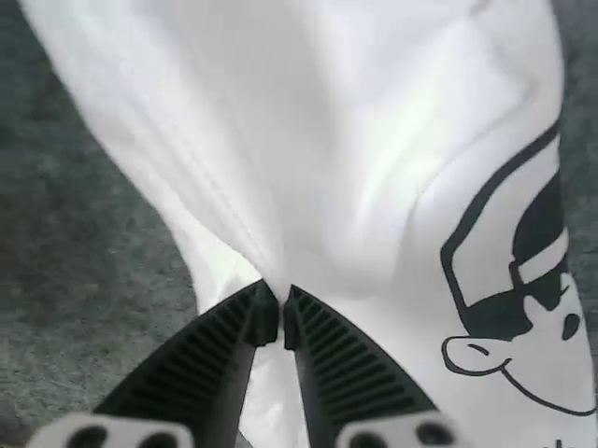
camera range to the white shirt at 374,140 (inches) = 5.1
more distant of the surface at 22,320 / the surface at 93,28 = surface at 22,320
the surface at 580,32 ↔ the white shirt at 374,140 distance (inches) = 2.5
the surface at 580,32 depth (inches) = 4.6
range to the surface at 573,254 (inches) = 5.9
the surface at 65,182 or the surface at 77,77 farther away = surface at 65,182
the surface at 544,34 depth (from camera) (inches) = 4.6
